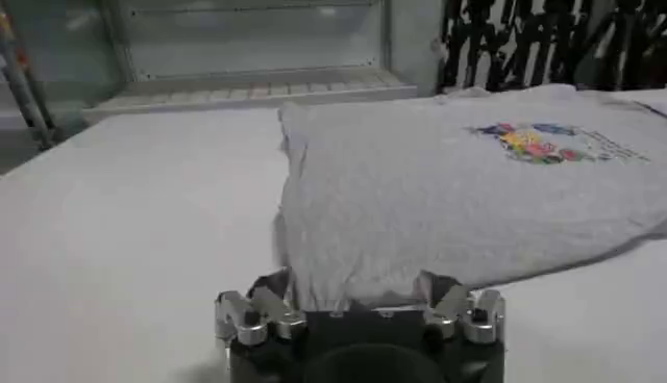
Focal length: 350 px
Is it the case that the fabric at (438, 197) lies farther from the camera than the point at (642, 259)? (yes/no) Yes.
From the camera's point of view, how much farther is the point at (129, 230) than the point at (196, 287)? 61 mm.
Looking at this photo, is the point at (315, 39) farther from the camera than the point at (497, 20)? (yes/no) Yes.
How far apart, point to point, are the point at (172, 96) and the fabric at (438, 197)? 926 mm.
